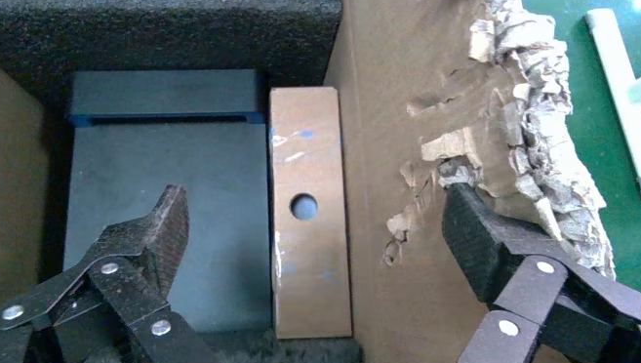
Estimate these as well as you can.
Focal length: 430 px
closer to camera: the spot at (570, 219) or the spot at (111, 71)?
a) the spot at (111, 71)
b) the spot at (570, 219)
b)
